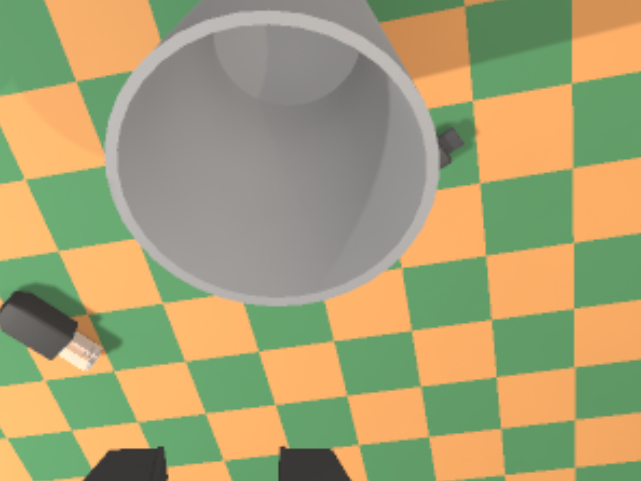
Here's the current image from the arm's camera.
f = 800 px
Point (234, 272) lies at roughly 217 mm from the camera.
From point (234, 272) to the cup near (275, 139) it is 68 mm.
The distance from the camera to the plug near (46, 331) comes out to 334 mm.
Point (499, 292) is more remote from the camera than point (581, 95) by 50 mm.
From the lens, point (147, 203) is about 207 mm away.
